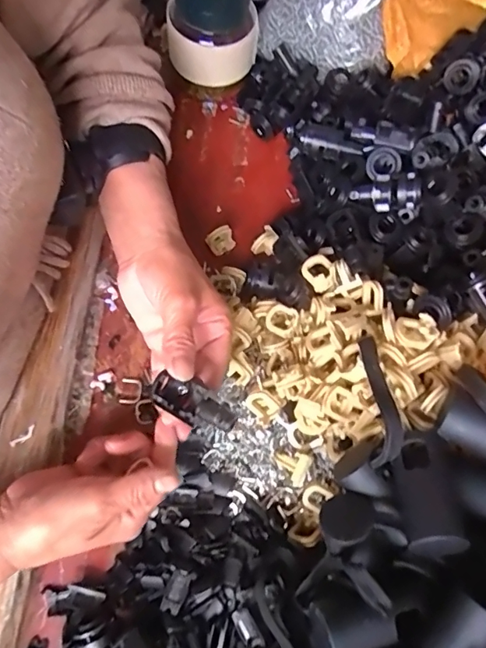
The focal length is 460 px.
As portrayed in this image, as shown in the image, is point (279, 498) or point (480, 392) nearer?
point (480, 392)

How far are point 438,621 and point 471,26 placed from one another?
18.65 inches

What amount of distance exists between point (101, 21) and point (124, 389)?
10.34 inches

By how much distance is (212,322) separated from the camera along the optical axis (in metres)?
0.304

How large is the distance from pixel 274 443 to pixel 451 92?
0.350 m

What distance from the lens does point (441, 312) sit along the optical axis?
0.304m

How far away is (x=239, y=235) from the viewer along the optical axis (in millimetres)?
401

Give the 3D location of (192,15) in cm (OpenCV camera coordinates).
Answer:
(-4.1, -25.2, 37.4)

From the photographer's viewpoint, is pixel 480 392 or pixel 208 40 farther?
pixel 208 40

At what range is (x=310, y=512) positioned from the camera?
1.076 ft

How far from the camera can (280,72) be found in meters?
0.412

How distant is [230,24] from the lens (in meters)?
0.381

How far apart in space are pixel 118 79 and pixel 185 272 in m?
0.145

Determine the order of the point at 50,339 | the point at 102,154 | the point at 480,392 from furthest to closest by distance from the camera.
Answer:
the point at 50,339
the point at 102,154
the point at 480,392

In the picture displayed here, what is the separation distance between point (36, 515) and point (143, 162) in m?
0.233

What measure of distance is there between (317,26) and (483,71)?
0.151m

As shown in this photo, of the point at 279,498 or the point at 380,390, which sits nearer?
the point at 380,390

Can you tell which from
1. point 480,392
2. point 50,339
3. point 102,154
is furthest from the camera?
point 50,339

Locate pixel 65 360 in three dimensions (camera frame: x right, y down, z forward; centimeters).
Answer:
(-13.5, 2.8, 34.8)

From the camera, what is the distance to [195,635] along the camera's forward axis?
283mm

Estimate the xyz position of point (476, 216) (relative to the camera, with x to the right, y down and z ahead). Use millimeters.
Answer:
(179, -82, 351)

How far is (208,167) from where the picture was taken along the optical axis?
0.427 m

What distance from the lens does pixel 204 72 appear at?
0.401m
